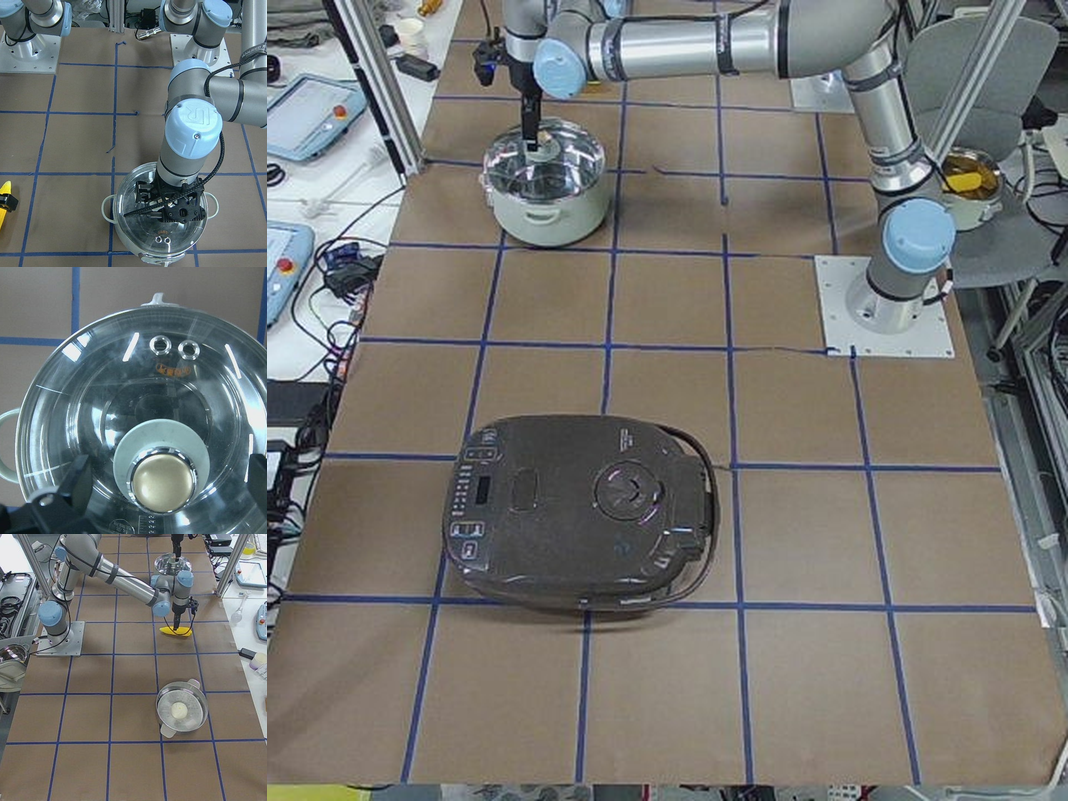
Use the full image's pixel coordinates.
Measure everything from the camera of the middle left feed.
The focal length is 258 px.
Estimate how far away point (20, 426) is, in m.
0.196
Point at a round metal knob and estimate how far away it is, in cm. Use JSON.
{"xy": [162, 481], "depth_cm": 13.0}
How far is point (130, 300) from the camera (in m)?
0.327
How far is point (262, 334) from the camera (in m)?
0.330
